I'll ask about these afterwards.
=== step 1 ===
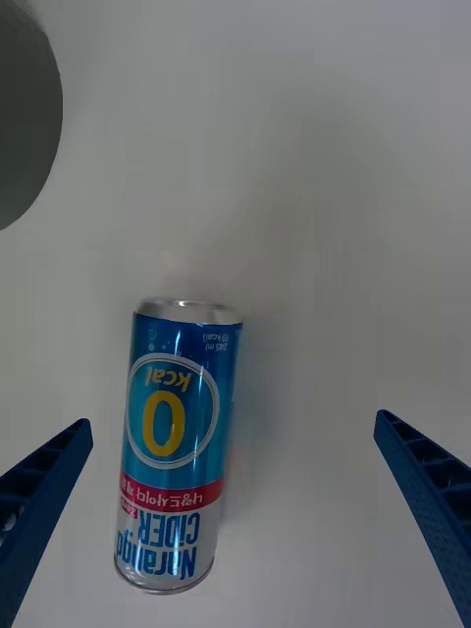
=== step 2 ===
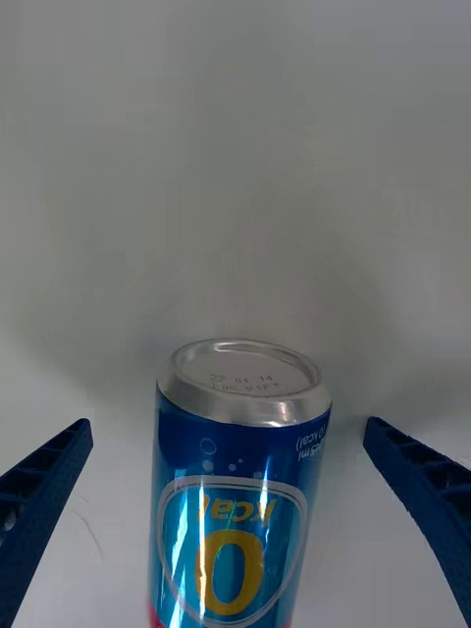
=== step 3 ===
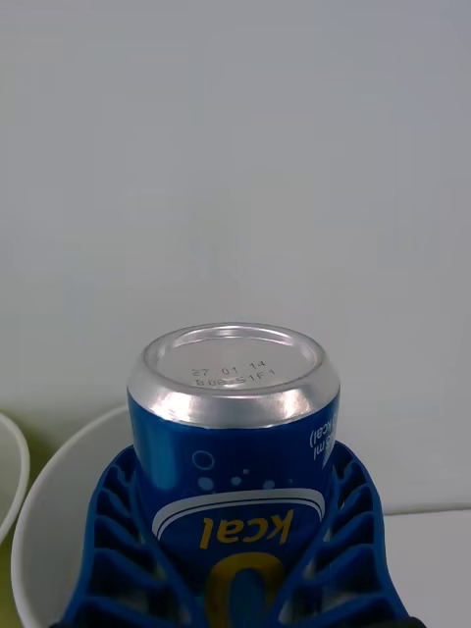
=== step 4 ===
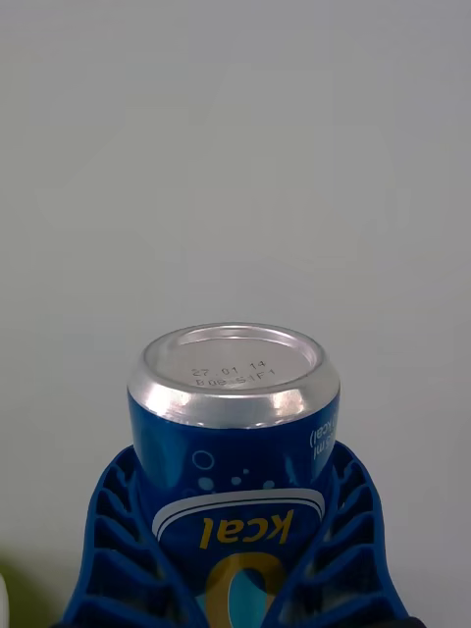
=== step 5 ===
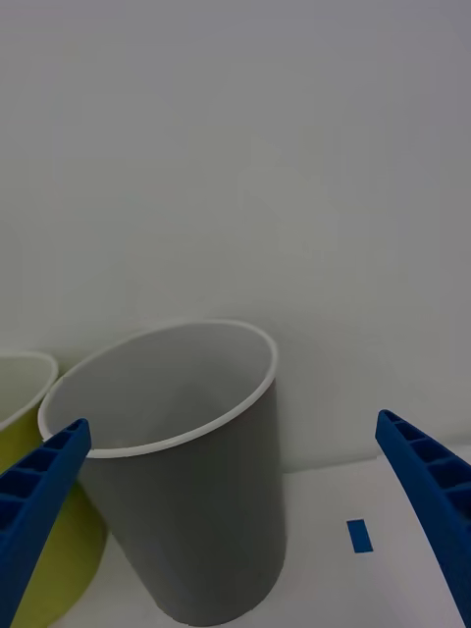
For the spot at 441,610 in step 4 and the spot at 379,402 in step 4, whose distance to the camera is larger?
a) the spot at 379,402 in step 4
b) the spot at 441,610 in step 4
b) the spot at 441,610 in step 4

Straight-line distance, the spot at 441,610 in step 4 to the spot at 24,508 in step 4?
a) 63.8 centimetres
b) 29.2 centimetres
b) 29.2 centimetres

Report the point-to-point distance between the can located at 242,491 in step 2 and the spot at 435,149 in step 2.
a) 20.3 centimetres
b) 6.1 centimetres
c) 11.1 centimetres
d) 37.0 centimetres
c) 11.1 centimetres

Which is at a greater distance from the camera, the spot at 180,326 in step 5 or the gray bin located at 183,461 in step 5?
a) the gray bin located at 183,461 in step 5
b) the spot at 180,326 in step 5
b) the spot at 180,326 in step 5

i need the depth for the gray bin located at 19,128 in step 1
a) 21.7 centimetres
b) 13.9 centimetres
a) 21.7 centimetres

